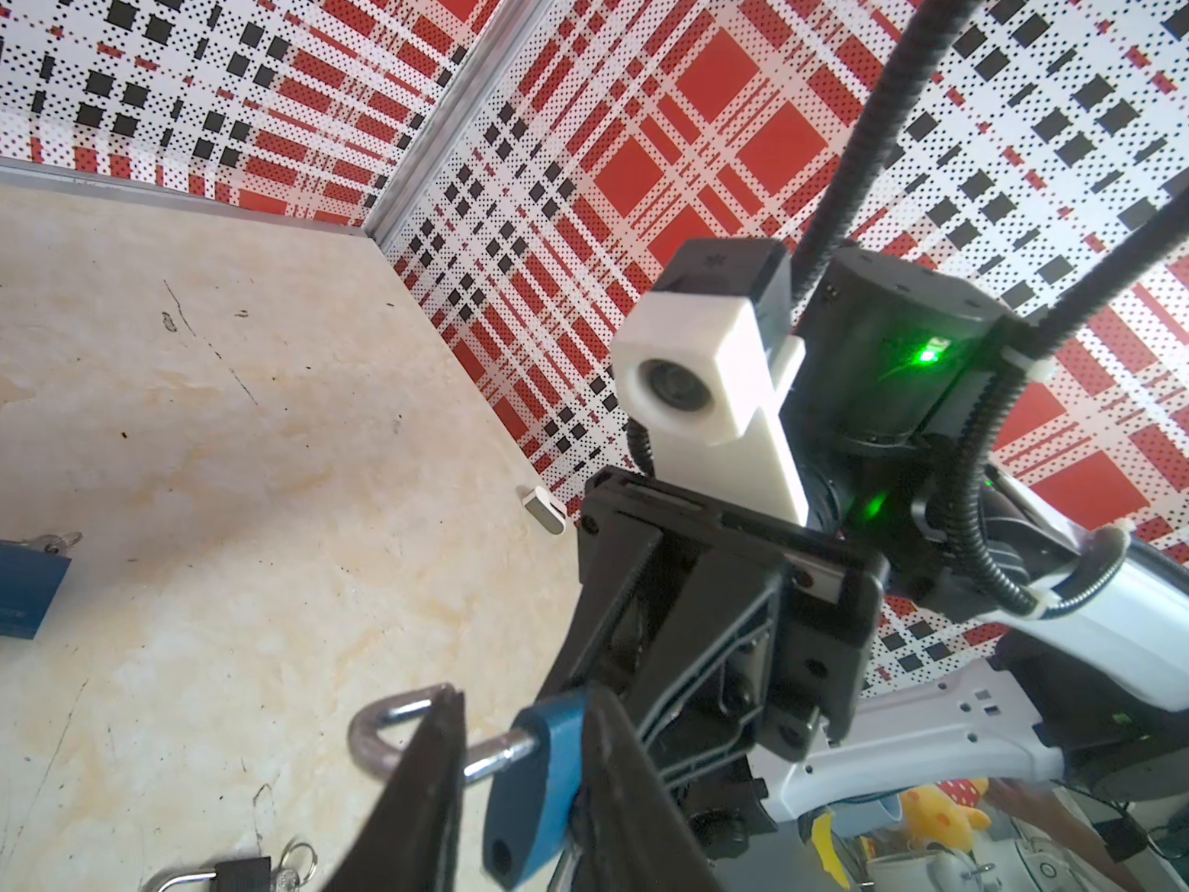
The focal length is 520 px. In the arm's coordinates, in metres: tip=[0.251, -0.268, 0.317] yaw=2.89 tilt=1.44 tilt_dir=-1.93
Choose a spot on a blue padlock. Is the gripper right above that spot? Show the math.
Blue padlock: at (534, 791)
Where the gripper would land: (470, 759)
Gap right in the picture ≈ 0.021 m
Gap up in the picture ≈ 0.001 m
Picture right, in the arm's axes = (cos(yaw), sin(yaw)) = (cos(2.89), sin(2.89)) = (-0.969, 0.249)
Picture up, in the arm's axes = (-sin(yaw), cos(yaw)) = (-0.249, -0.969)
Move = gap right × picture right + gap up × picture up = 0.021 × (-0.969, 0.249) + 0.001 × (-0.249, -0.969) = (-0.021, 0.004) m
Target = tip + move = (0.251, -0.268) + (-0.021, 0.004) = (0.230, -0.264) m
Length of the move = √((-0.021)² + 0.004²) = 0.021 m
Lined up (within 0.02 m)? 0.021 ≥ 0.02, so no
